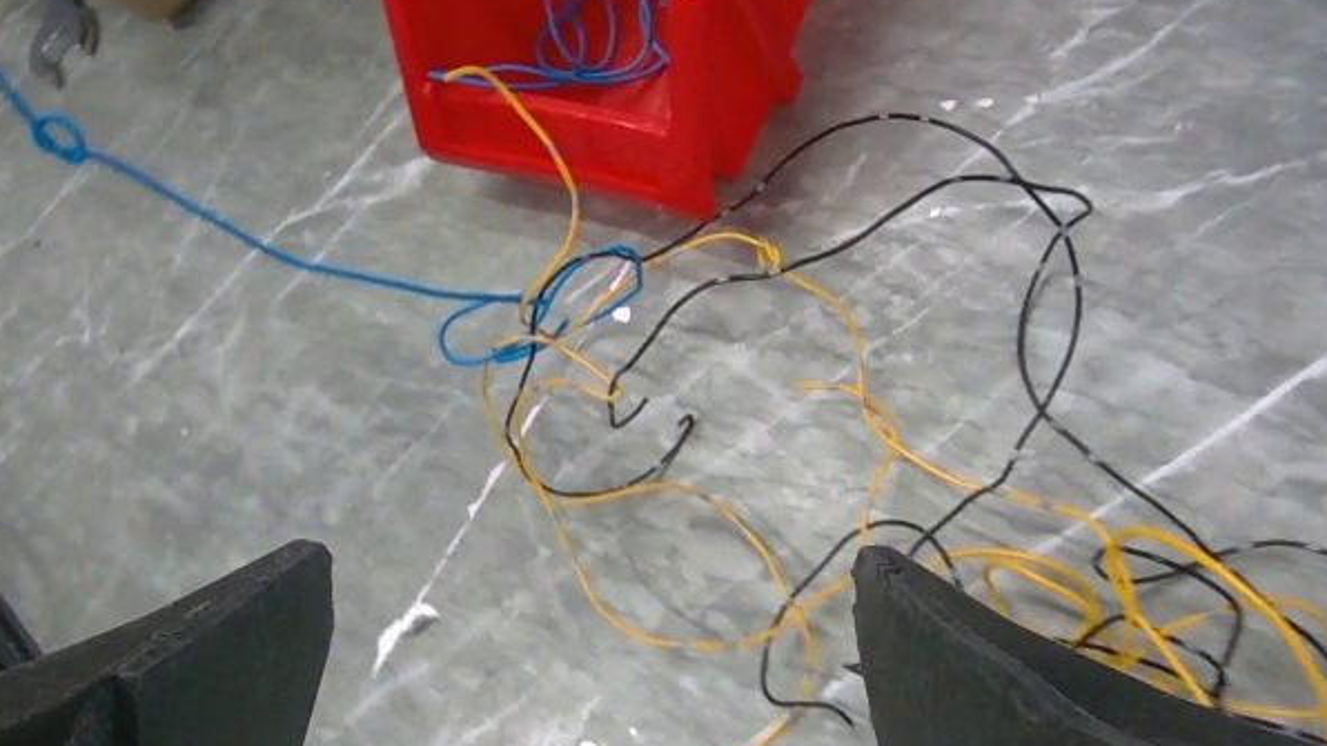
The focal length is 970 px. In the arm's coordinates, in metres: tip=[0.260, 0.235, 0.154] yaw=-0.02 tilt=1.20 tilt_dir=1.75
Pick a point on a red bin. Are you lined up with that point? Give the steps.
Red bin: pixel (657, 136)
Going straight down, the gripper lands at: (835, 640)
Offset right in the picture ≈ -0.031 m
Offset up in the picture ≈ 0.142 m
Picture right, in the arm's axes = (cos(yaw), sin(yaw)) = (cos(-0.02), sin(-0.02)) = (1.000, -0.020)
Picture up, in the arm's axes = (-sin(yaw), cos(yaw)) = (0.020, 1.000)
Move = offset right × picture right + offset up × picture up = -0.031 × (1.000, -0.020) + 0.142 × (0.020, 1.000) = (-0.028, 0.143) m
Target = tip + move = (0.260, 0.235) + (-0.028, 0.143) = (0.232, 0.378) m
Distance to move = √((-0.028)² + 0.143²) = 0.146 m
Lined up (within 0.02 m)? 0.146 ≥ 0.02, so no
